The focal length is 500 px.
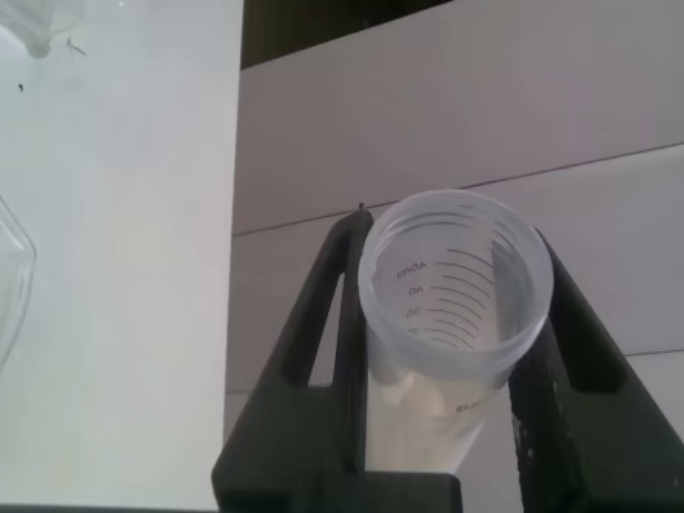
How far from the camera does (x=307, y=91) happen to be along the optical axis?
121.9cm

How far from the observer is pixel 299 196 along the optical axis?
4.100 ft

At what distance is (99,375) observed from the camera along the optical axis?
0.271 meters

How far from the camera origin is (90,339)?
270 millimetres

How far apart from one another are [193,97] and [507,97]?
835mm

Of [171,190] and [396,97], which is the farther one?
[396,97]

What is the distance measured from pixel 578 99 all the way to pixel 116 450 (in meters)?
1.028

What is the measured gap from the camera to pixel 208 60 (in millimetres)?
408

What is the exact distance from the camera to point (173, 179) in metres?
0.350

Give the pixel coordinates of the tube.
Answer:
[458,304]

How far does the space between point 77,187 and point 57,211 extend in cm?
2.0

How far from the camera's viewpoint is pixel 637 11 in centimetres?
93.0

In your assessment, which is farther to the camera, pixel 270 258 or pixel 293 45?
pixel 293 45

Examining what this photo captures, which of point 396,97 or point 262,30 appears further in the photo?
point 262,30

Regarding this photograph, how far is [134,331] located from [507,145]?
3.059ft

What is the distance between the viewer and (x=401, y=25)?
1120 mm

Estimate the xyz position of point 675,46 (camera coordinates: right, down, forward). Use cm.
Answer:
(65.3, -41.1, 91.2)

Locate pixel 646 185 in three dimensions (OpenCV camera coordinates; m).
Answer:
(0.607, -0.141, 0.940)
